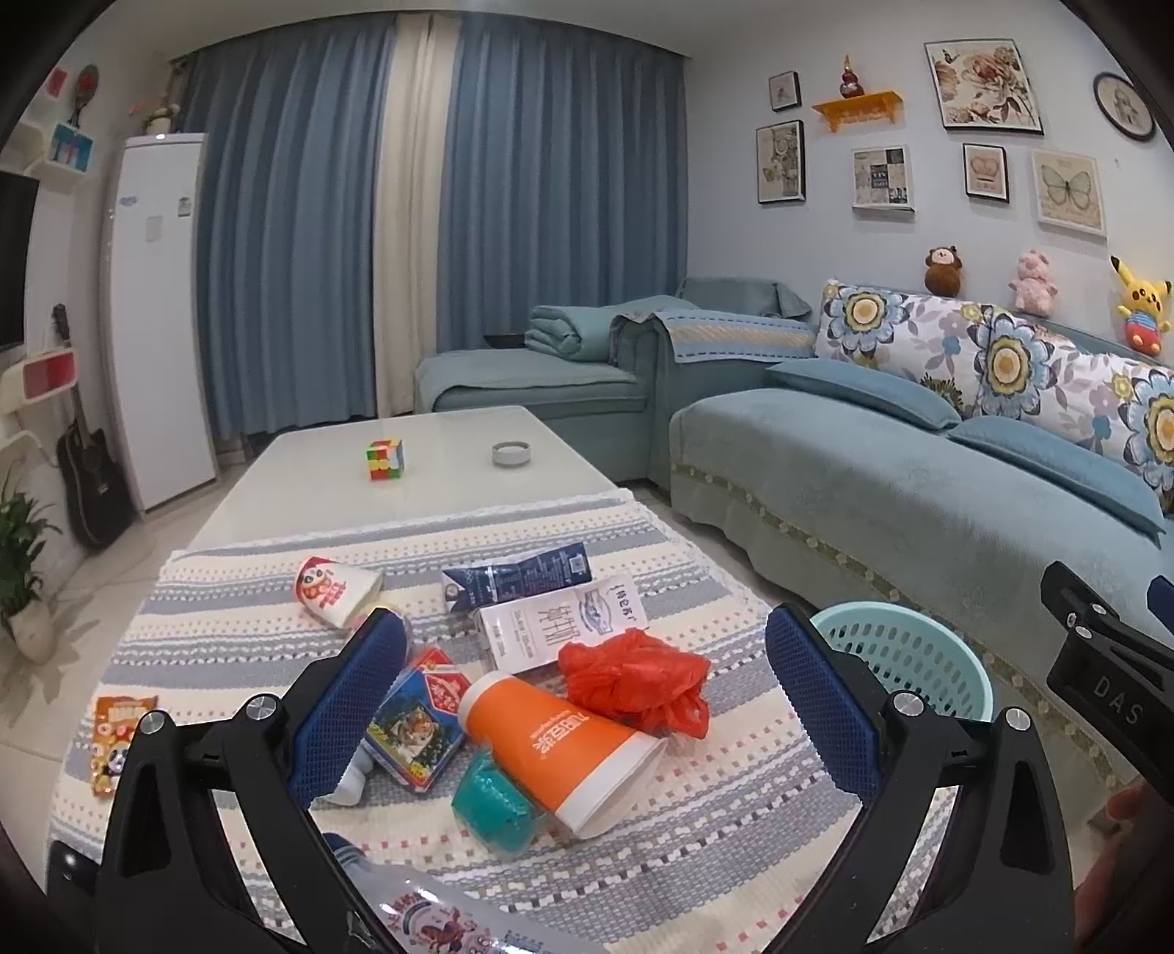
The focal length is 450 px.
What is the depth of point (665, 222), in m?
2.37
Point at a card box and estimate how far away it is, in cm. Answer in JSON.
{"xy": [419, 723], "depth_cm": 24.6}
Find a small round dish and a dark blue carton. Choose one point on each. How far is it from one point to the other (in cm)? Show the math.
Small round dish: pixel (512, 454), depth ≈ 79.3 cm
Dark blue carton: pixel (514, 577), depth ≈ 37.9 cm
Gap in the image plane ≈ 15.1 cm
Depth gap = 79.3 − 37.9 = 41.4 cm
Straight-line distance = √(gap in the image plane² + depth gap²) = √(15.1² + 41.4²) = 44.1 cm
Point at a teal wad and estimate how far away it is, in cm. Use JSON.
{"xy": [492, 804], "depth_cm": 19.6}
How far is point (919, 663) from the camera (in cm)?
45.9
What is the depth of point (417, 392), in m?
1.68
